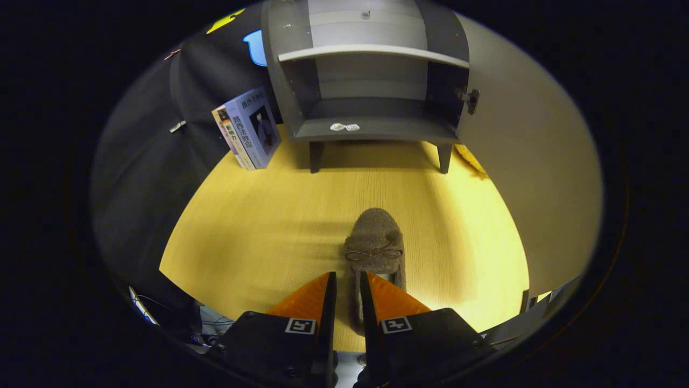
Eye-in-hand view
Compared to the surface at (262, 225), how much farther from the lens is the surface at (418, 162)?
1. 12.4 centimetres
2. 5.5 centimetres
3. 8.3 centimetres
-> 3. 8.3 centimetres
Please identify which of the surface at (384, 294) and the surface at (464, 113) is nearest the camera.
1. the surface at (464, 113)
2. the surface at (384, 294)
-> 2. the surface at (384, 294)
